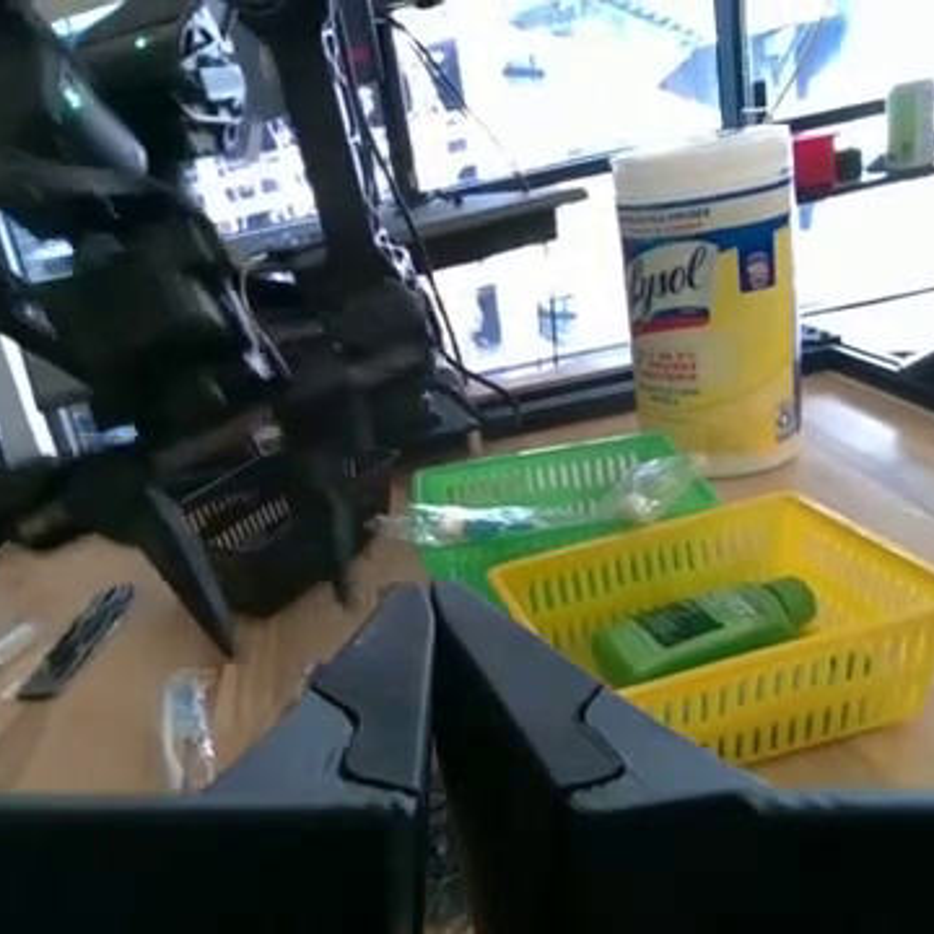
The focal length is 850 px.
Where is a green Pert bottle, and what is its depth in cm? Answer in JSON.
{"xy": [725, 623], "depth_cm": 36.2}
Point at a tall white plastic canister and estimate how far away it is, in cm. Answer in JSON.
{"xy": [701, 190], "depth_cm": 49.6}
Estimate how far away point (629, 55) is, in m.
3.166
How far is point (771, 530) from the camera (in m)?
0.395
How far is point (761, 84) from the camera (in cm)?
317.8
